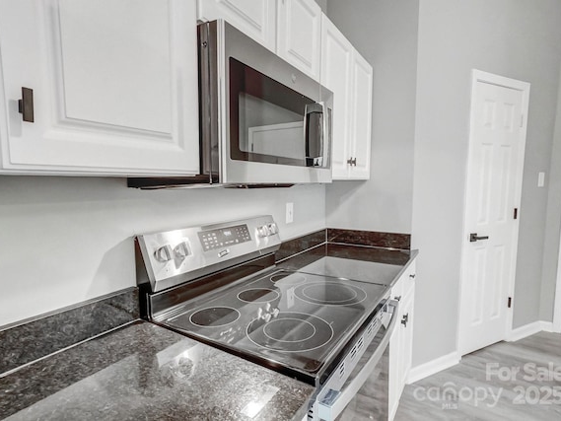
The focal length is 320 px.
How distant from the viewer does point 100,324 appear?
901 mm

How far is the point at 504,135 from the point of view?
2471 millimetres

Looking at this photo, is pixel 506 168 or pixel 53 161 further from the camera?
pixel 506 168

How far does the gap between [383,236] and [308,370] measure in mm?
1603

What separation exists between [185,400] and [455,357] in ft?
7.76

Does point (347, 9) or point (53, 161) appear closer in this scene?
point (53, 161)

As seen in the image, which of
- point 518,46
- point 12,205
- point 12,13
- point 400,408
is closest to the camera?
point 12,13

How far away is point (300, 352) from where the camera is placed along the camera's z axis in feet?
2.65

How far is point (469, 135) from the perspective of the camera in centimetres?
226

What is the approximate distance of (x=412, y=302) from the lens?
6.77 feet

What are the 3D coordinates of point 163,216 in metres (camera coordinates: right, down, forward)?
(-0.41, 0.02, 1.10)

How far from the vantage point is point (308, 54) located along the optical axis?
1269 millimetres

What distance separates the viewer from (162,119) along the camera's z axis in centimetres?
71

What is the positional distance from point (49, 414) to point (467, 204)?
8.24 ft

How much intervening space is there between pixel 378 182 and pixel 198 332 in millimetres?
1631

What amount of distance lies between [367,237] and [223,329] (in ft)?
4.96

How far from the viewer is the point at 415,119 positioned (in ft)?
6.66

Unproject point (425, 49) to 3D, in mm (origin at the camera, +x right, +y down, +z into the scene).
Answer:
(899, -999, 2015)

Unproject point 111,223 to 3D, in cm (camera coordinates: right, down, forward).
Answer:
(-50, 4, 94)

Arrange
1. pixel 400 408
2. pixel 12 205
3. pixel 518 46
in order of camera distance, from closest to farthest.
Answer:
1. pixel 12 205
2. pixel 400 408
3. pixel 518 46

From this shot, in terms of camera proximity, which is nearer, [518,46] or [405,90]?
[405,90]

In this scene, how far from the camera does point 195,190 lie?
1.22 meters

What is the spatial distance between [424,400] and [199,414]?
74.8 inches
